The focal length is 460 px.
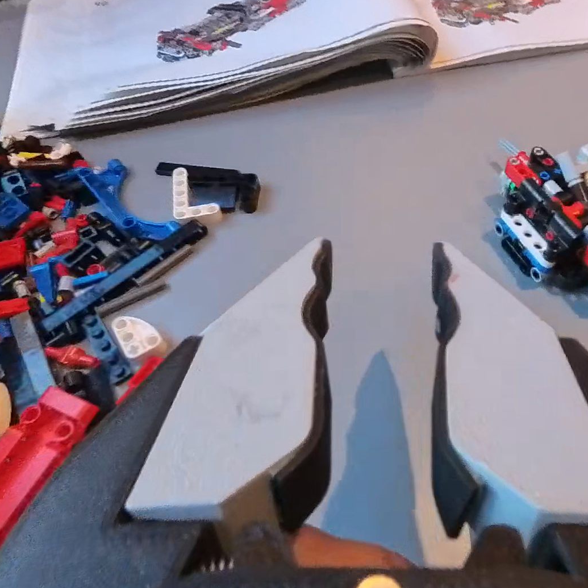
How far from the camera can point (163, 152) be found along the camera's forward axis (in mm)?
299

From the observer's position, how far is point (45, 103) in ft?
1.079

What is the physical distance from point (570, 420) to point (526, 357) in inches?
0.61

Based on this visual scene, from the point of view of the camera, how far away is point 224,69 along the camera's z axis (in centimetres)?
30.9

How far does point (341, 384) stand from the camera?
19.9cm

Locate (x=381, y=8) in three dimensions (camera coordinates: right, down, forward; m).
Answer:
(0.060, -0.189, 0.295)

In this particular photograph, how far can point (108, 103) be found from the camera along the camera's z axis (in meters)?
0.303

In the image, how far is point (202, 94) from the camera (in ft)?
0.994

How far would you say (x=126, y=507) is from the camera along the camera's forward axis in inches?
2.74

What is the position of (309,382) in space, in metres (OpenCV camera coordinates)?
(0.004, 0.016, 0.085)

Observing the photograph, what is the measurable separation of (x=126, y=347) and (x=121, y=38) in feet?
0.849

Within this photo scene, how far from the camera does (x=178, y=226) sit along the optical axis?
0.841 feet

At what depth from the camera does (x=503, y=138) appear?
0.875 feet

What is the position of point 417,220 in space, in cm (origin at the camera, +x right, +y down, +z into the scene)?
(6.9, -4.0, 24.2)
